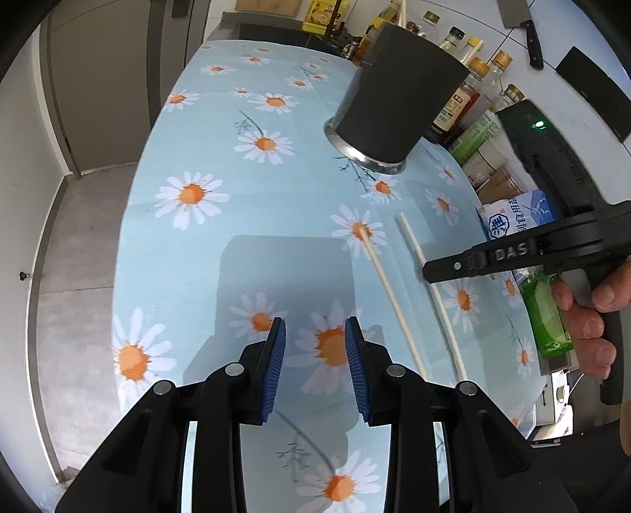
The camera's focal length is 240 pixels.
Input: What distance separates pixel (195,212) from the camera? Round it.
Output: Close to 17 centimetres.
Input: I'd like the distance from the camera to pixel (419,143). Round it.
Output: Around 36 centimetres.
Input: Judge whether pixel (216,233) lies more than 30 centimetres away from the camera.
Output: no
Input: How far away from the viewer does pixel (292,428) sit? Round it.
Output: Depth: 13 centimetres.
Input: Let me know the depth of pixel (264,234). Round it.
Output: I'd say 18 centimetres.
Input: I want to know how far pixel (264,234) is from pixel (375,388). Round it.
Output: Close to 14 centimetres.
